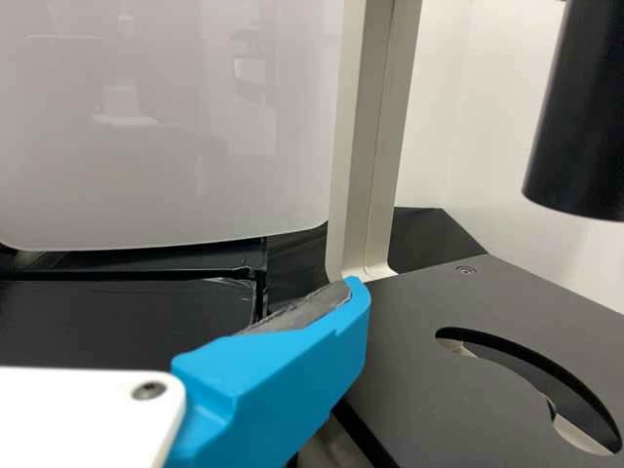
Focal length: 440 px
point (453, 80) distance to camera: 73.0 centimeters
